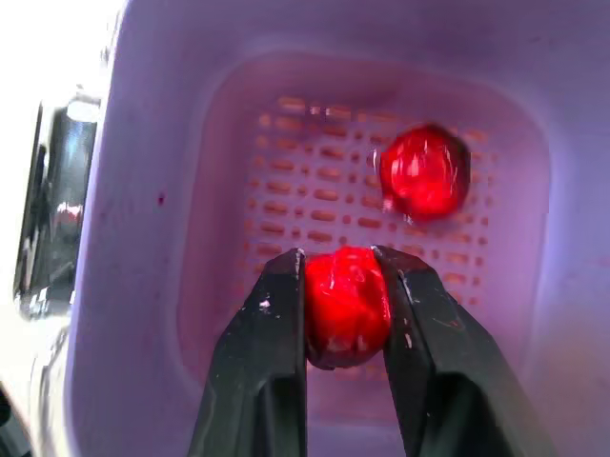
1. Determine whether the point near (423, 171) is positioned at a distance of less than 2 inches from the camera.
No.
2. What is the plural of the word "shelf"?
Shelves
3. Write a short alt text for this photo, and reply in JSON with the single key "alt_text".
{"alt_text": "A dark gripper and two shiny red objects in a purple container with a slotted bottom"}
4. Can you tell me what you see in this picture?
My dark gripper is reaching into a purple container with rows of slots in its bottom, with one shiny red object at my fingertips and another lying nearby.
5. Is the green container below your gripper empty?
No, and it's purple, not green.
